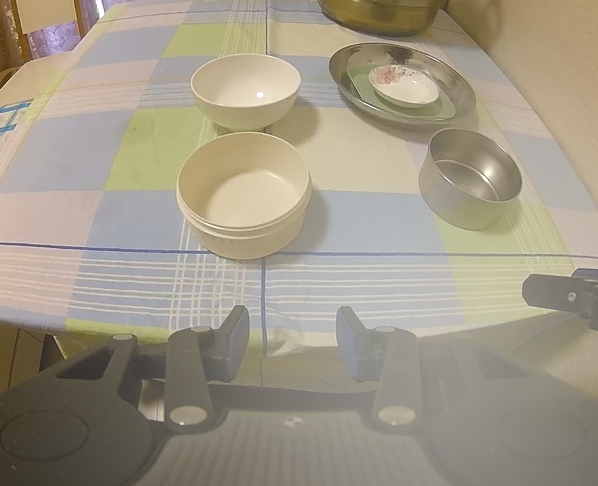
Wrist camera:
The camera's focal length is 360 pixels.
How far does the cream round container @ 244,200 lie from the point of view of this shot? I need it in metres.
Roughly 0.346 m
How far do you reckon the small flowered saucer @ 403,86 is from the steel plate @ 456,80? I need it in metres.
Roughly 0.086 m
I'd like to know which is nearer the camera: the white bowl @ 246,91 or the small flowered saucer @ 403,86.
The white bowl
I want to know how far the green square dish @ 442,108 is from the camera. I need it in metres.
Roughly 0.452 m
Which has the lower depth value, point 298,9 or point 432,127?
Point 432,127
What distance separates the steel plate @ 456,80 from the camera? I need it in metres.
Roughly 0.458 m
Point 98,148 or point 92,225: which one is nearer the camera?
Point 92,225
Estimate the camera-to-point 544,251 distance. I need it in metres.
Roughly 0.335 m
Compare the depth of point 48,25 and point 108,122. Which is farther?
Point 48,25
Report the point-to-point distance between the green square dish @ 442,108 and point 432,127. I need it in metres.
Roughly 0.053 m
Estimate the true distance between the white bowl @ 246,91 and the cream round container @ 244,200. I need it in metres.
Roughly 0.160 m
